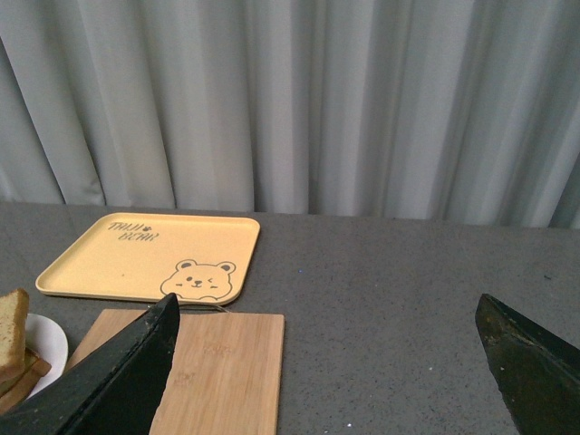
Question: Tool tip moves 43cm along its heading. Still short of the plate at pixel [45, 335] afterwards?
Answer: No.

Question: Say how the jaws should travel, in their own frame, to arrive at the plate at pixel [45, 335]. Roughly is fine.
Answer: Left 12in, down 10in, forward 9in.

